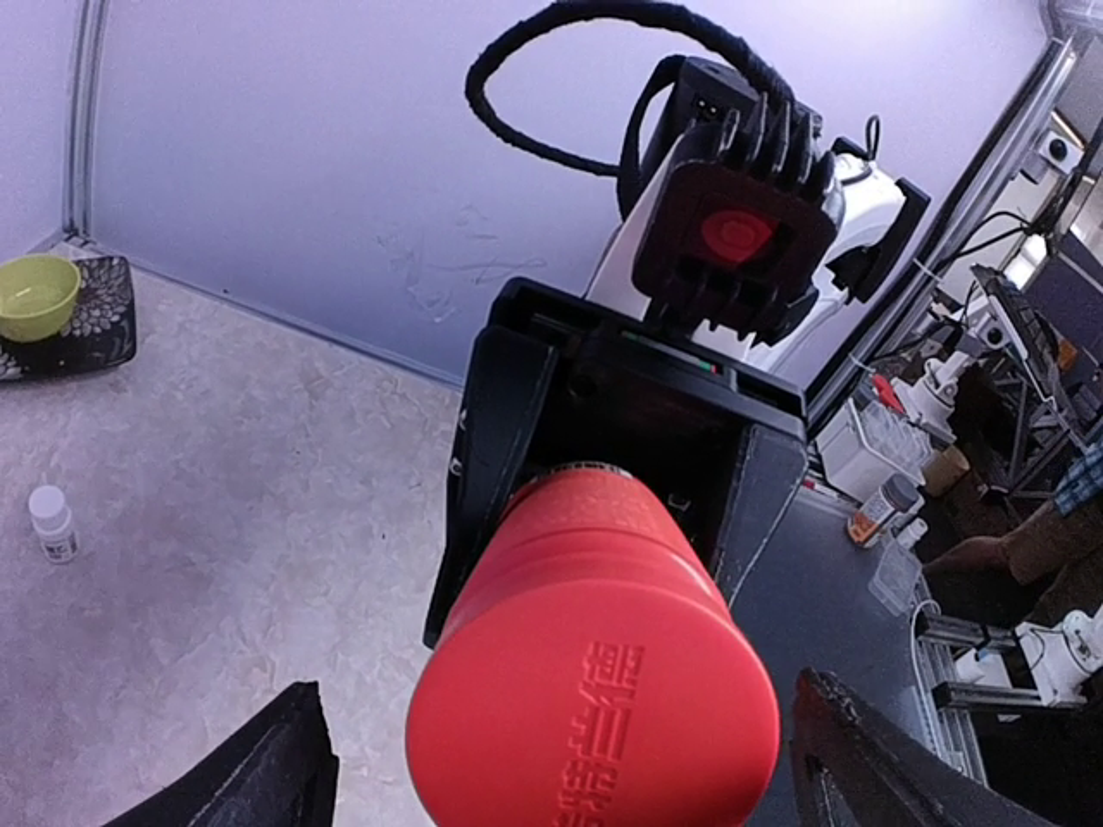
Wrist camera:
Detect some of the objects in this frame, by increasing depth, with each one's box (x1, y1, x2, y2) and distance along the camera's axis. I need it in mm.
- small white bottle: [28, 486, 78, 565], 316 mm
- black tray: [0, 257, 136, 384], 496 mm
- clear plastic container: [869, 538, 922, 617], 730 mm
- small white bottle: [896, 519, 929, 551], 807 mm
- white plastic box: [817, 400, 924, 501], 814 mm

